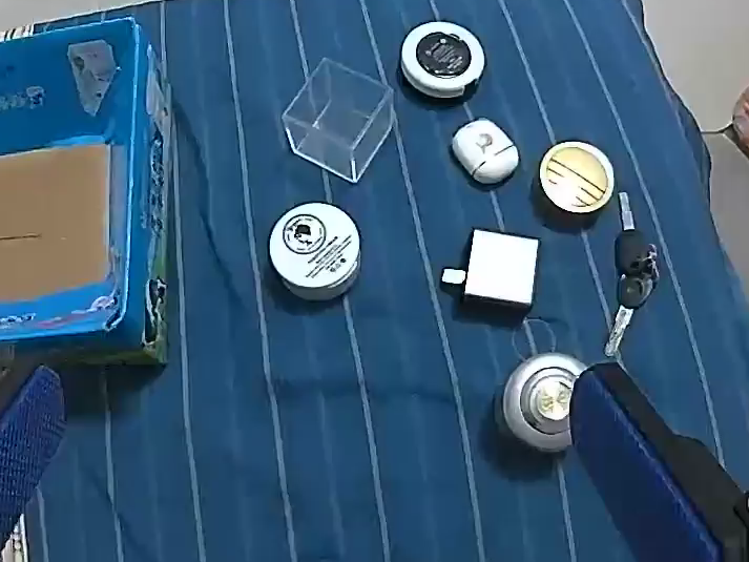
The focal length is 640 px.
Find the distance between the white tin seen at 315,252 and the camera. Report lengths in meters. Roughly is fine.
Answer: 0.49 m
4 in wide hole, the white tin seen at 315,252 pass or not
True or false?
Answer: true
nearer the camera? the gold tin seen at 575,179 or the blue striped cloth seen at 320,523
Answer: the blue striped cloth
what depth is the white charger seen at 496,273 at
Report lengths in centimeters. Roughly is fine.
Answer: 47 cm
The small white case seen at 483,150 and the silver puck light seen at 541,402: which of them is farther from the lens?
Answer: the small white case
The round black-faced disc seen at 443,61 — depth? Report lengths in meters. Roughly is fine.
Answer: 0.56 m
